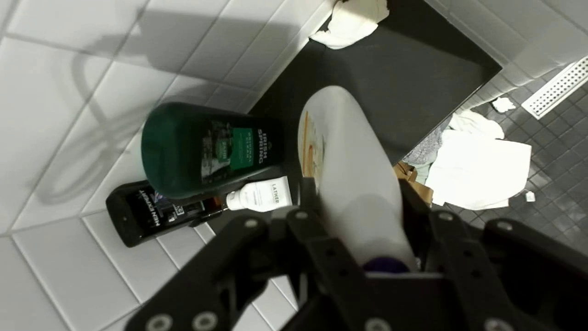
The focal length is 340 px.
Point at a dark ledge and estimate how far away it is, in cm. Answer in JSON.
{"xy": [409, 78], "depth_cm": 42.5}
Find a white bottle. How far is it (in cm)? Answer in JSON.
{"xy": [351, 134], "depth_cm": 16.9}
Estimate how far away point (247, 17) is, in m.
0.348
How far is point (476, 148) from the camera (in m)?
1.209
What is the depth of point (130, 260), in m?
0.423
